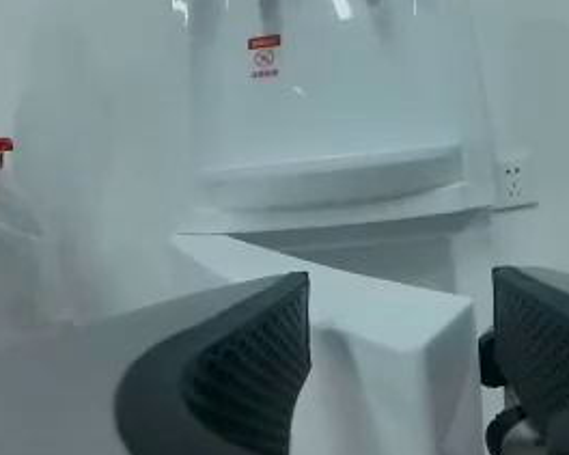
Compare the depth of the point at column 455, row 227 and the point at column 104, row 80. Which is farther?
the point at column 104, row 80

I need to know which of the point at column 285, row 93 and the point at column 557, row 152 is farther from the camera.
the point at column 557, row 152

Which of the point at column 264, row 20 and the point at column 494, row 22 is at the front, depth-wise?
the point at column 264, row 20

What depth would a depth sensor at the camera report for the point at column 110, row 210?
around 752 millimeters

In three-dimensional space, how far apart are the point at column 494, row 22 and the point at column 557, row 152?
around 265 millimeters

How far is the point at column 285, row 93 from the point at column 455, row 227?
around 207 millimeters

